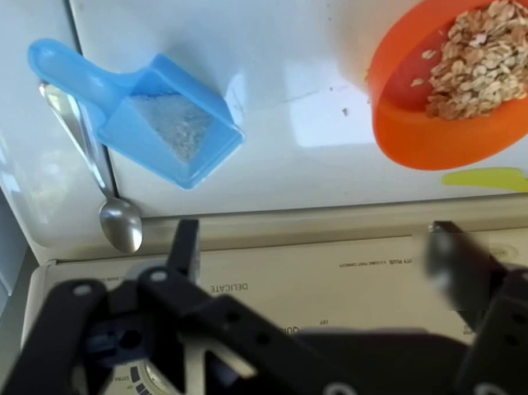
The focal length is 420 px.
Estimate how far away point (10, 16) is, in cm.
24.8
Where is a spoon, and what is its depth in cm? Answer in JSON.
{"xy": [121, 224], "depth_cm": 35.8}
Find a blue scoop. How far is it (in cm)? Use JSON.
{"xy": [141, 144], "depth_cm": 27.6}
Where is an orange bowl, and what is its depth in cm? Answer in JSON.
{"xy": [471, 144], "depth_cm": 29.5}
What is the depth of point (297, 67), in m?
0.282
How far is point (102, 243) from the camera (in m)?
0.389
